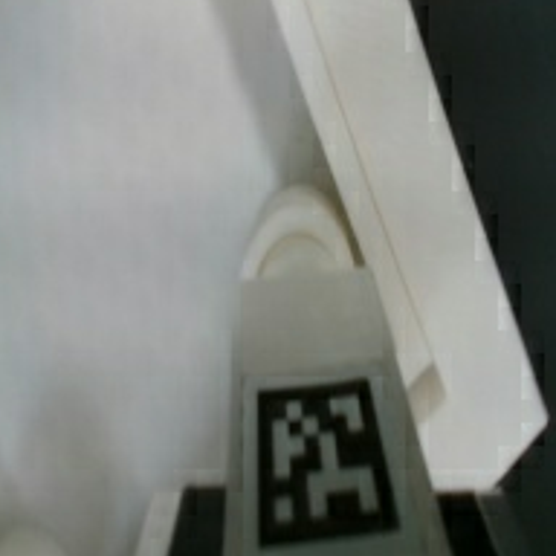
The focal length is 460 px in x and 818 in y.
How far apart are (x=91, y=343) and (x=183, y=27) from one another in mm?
65

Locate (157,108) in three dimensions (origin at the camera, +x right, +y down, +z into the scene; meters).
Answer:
(-0.037, -0.029, 0.142)

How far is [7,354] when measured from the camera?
0.154m

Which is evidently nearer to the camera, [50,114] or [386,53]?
[386,53]

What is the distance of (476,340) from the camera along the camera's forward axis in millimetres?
121

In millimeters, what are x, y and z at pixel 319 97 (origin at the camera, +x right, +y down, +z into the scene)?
(11, -26, 114)

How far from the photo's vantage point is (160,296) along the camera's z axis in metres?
0.150

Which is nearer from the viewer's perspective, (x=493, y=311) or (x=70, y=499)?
(x=493, y=311)

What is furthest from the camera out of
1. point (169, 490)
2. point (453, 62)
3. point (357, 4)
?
point (169, 490)

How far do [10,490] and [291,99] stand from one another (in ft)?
0.400

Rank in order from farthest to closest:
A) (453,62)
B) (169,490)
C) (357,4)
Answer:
(169,490)
(453,62)
(357,4)

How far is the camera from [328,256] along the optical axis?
0.123m

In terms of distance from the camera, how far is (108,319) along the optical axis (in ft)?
0.497

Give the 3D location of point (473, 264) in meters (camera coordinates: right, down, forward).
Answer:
(0.051, -0.002, 0.118)

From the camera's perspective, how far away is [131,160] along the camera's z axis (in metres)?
0.144

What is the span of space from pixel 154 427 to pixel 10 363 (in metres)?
0.049

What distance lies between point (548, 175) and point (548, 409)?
0.045 metres

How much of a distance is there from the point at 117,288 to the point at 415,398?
0.310ft

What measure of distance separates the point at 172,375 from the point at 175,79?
0.054m

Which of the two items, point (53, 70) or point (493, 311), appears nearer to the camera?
point (493, 311)

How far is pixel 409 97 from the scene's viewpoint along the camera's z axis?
4.46 inches

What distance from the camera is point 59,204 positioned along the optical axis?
5.79 inches

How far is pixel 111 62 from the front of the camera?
141 millimetres
